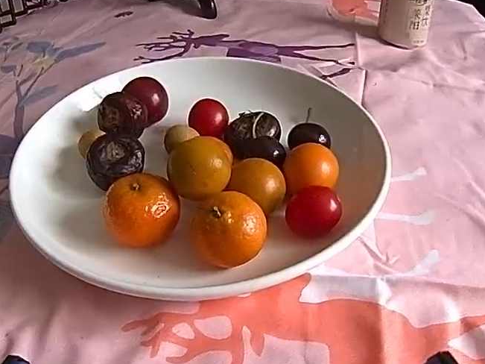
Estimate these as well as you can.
If things can only be pushed leftward in the camera's view, which of the red cherry tomato seen at (314, 209) or the orange-yellow fruit seen at (140, 203) should be pushed to widen the gap between them?
Answer:
the orange-yellow fruit
If this photo were rotated 90 degrees clockwise, would the dark wrinkled fruit seen at (115, 156) be below or above the red cherry tomato seen at (314, 209)?
Answer:
above
If the robot was trying to centre the dark wrinkled fruit seen at (115, 156), did its aim overshoot to the right?
Answer:
yes
